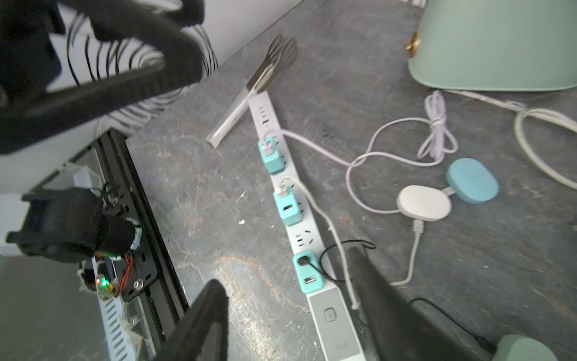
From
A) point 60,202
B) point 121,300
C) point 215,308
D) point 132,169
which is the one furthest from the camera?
point 132,169

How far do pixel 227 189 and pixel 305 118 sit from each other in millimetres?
210

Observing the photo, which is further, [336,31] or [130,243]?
[336,31]

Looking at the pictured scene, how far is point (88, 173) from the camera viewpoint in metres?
0.437

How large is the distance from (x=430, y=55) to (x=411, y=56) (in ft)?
0.158

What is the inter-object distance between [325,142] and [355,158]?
71 millimetres

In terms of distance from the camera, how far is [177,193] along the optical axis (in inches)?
15.85

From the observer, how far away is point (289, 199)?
1.014 feet

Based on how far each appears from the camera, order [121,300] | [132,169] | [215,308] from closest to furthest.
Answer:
1. [215,308]
2. [121,300]
3. [132,169]

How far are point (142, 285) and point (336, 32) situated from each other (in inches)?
24.70

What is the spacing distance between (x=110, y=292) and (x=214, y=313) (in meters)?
0.363

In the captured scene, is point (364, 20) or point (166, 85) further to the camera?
point (364, 20)

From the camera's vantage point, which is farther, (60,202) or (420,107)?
(420,107)

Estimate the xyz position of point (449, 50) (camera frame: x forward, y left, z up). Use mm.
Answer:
(311, -254, 184)

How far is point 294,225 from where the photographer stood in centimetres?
32.1

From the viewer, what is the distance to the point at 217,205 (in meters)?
0.384

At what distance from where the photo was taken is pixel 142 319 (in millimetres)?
300

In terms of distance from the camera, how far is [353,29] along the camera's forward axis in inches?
19.09

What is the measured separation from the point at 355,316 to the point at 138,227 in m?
0.374

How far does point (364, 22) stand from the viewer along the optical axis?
0.484m

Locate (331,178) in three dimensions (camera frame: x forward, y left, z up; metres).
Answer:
(0.356, -0.082, 0.000)

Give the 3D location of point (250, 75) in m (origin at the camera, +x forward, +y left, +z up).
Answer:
(0.531, 0.092, 0.250)

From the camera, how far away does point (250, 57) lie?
1.842 feet
